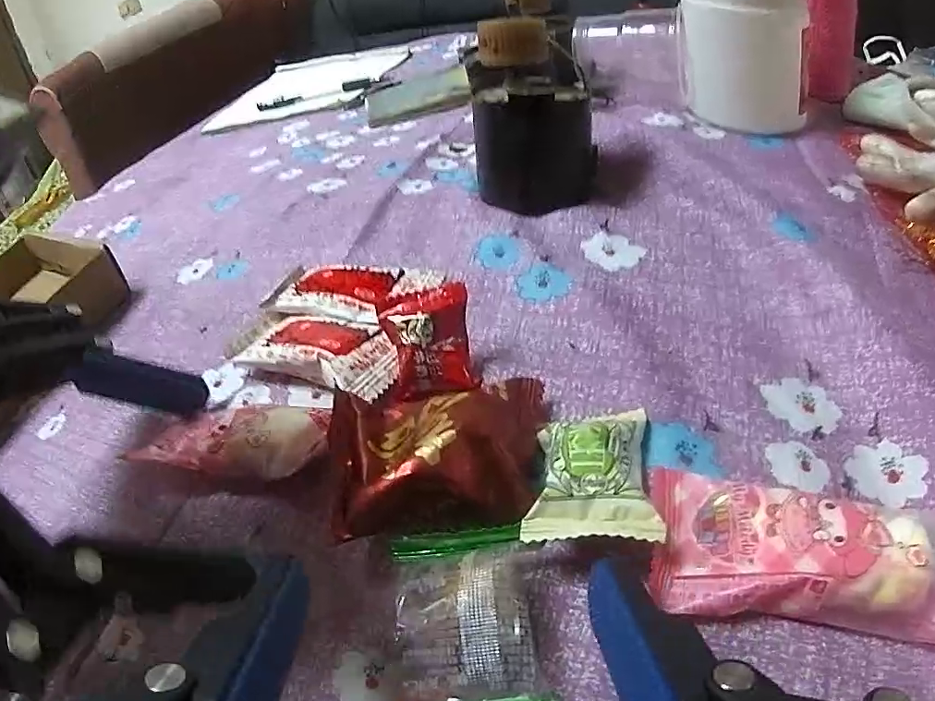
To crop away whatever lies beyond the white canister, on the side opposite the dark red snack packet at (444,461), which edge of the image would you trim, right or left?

Right

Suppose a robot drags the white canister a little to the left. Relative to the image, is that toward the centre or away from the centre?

Toward the centre

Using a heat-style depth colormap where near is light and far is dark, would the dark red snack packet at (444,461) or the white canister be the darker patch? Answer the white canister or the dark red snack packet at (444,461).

The white canister

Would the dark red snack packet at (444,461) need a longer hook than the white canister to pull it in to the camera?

No

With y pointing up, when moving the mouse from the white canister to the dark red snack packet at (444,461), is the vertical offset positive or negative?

Negative

